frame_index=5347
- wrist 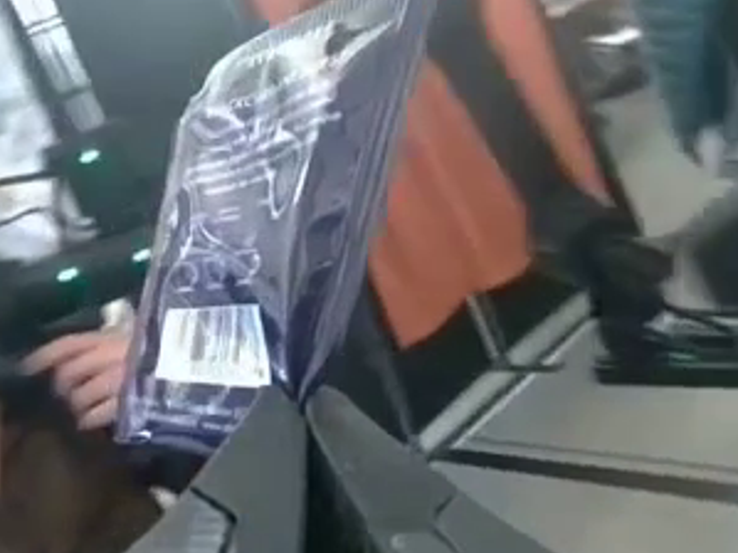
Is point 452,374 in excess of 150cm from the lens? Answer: Yes
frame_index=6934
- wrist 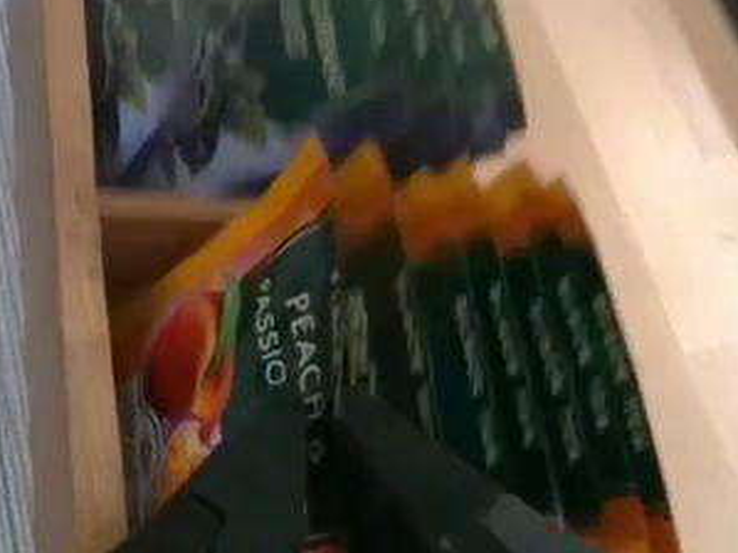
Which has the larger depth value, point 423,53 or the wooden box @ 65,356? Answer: Point 423,53
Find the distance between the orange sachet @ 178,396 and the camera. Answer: ~11.6cm
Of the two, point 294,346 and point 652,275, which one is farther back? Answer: Point 652,275
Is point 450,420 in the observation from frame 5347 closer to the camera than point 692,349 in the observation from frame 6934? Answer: No
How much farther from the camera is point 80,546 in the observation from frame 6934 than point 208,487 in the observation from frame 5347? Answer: 2.8cm
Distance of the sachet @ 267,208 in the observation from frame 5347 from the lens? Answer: ~12.1cm
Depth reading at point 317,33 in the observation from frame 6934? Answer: ~14.9cm
